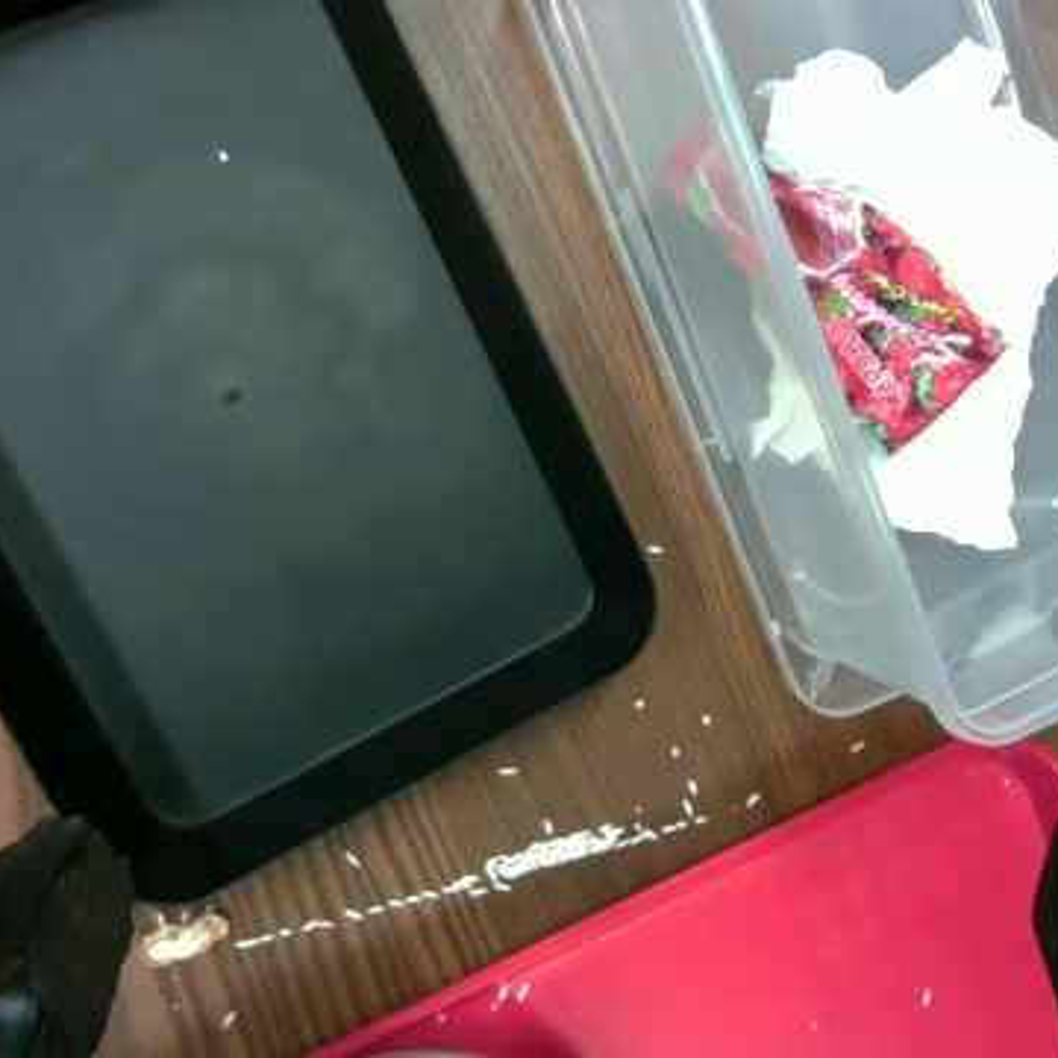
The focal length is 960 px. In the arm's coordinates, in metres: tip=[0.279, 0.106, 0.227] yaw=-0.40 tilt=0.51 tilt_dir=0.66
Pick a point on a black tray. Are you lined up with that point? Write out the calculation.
Black tray: at (74, 207)
Where the gripper would land: (392, 619)
Gap right in the image ≈ -0.100 m
Gap up in the image ≈ 0.130 m
Image right, in the arm's axes = (cos(yaw), sin(yaw)) = (cos(-0.40), sin(-0.40)) = (0.921, -0.389)
Image up, in the arm's axes = (-sin(yaw), cos(yaw)) = (0.389, 0.921)
Move = gap right × image right + gap up × image up = -0.100 × (0.921, -0.389) + 0.130 × (0.389, 0.921) = (-0.042, 0.159) m
Goal = tip + move = (0.279, 0.106) + (-0.042, 0.159) = (0.237, 0.265) m
Distance to move = √((-0.042)² + 0.159²) = 0.164 m
Lined up (within 0.02 m)? 0.164 ≥ 0.02, so no
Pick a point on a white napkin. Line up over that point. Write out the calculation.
White napkin: at (997, 192)
Where the gripper would land: (392, 619)
Gap right in the image ≈ 0.207 m
Gap up in the image ≈ 0.153 m
Image right, in the arm's axes = (cos(yaw), sin(yaw)) = (cos(-0.40), sin(-0.40)) = (0.921, -0.389)
Image up, in the arm's axes = (-sin(yaw), cos(yaw)) = (0.389, 0.921)
Move = gap right × image right + gap up × image up = 0.207 × (0.921, -0.389) + 0.153 × (0.389, 0.921) = (0.250, 0.060) m
Goal = tip + move = (0.279, 0.106) + (0.250, 0.060) = (0.529, 0.166) m
Distance to move = √(0.250² + 0.060²) = 0.257 m
Lined up before moving (within 0.02 m)? 0.257 ≥ 0.02, so no
